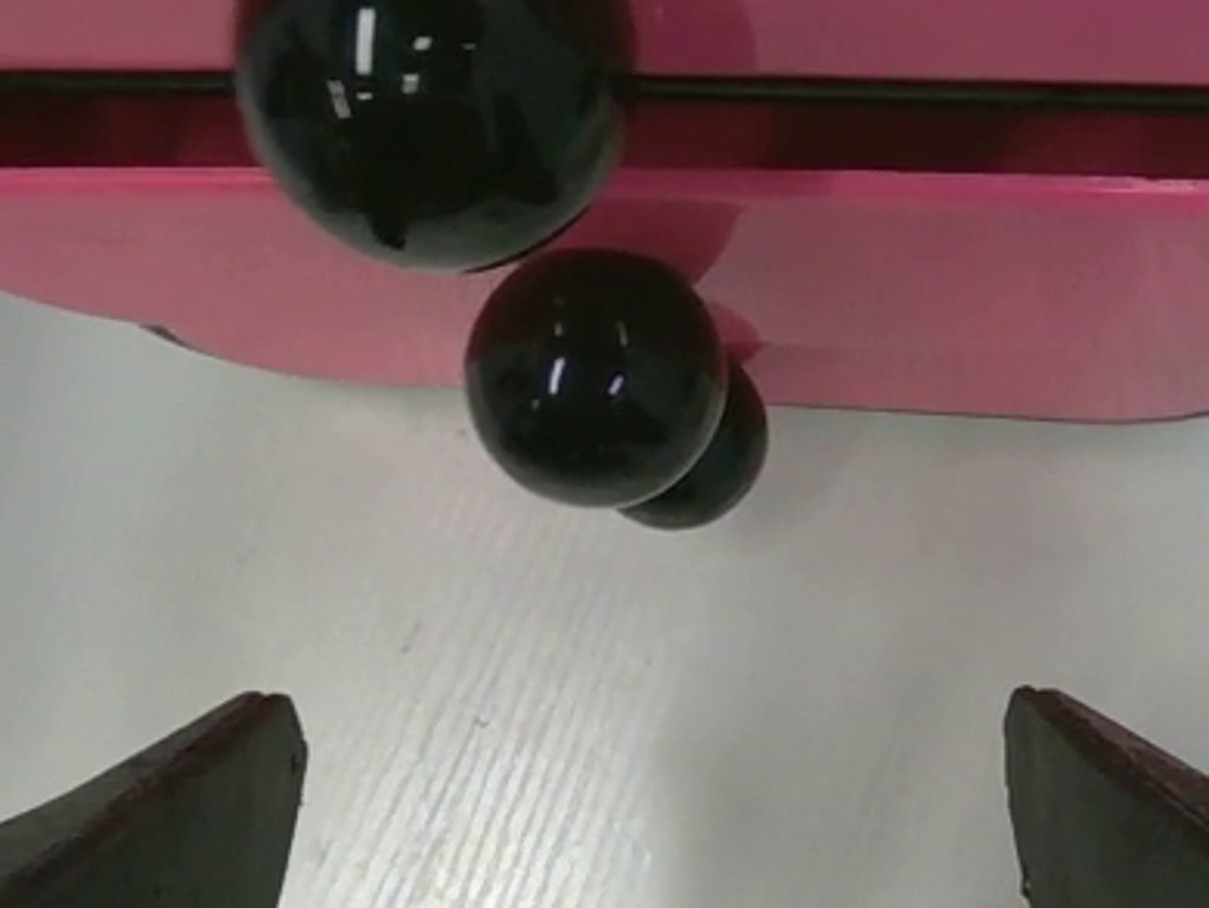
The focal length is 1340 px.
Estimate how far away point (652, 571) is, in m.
0.247
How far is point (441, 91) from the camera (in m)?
0.091
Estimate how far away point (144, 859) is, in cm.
10.6
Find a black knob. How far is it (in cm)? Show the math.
Position in the image: (429, 20)
Opposite edges: (236, 34), (614, 78)
Size in pixels = √((614 − 236)² + (78 − 34)²) = 381 px
Real size ≈ 2.7 cm
Distance from the camera = focal length × real size / size in pixels = 1340 × 2.7 / 381 = 9.5 cm
